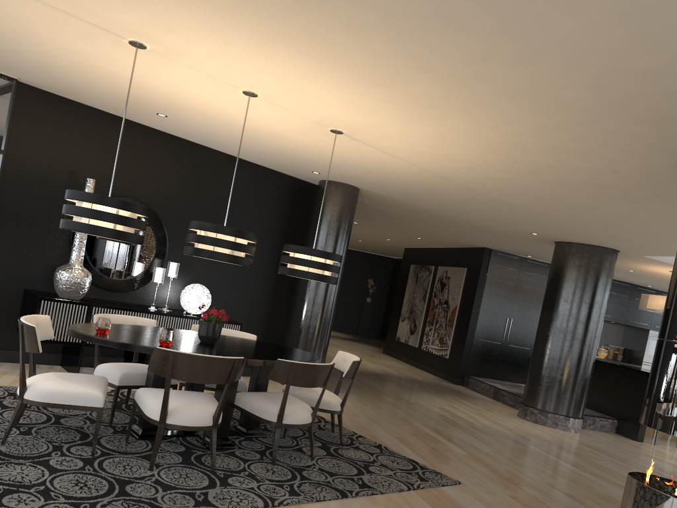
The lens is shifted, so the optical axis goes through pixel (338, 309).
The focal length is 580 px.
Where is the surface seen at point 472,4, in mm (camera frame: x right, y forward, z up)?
(593, 2584, 1350)

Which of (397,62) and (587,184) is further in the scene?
(587,184)

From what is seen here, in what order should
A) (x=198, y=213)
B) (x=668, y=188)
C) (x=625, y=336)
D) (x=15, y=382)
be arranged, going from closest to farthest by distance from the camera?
1. (x=668, y=188)
2. (x=15, y=382)
3. (x=198, y=213)
4. (x=625, y=336)

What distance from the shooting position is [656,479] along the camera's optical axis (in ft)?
13.3

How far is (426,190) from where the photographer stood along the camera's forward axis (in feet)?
22.8

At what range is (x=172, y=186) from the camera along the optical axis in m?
6.73

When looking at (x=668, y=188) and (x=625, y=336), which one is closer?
(x=668, y=188)

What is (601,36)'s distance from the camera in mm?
2634

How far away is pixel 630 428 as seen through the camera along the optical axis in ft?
29.7

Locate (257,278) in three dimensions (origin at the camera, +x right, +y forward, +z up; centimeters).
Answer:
(-106, 767, 41)

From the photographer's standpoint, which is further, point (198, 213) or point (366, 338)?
point (366, 338)

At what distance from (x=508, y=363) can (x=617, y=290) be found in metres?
3.00

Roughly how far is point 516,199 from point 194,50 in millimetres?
3917

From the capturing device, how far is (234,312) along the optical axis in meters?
7.52

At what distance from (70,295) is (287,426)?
2816mm

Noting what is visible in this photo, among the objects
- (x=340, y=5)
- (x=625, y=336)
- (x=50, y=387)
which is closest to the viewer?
(x=340, y=5)

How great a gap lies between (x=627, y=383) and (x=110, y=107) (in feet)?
27.2

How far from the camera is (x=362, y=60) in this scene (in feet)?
11.3

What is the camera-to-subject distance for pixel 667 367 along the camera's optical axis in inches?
150

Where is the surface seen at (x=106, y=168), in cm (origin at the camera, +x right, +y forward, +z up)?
(-248, 623, 151)

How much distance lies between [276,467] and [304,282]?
145 inches

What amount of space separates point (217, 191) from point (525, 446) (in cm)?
479

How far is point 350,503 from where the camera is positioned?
3895mm
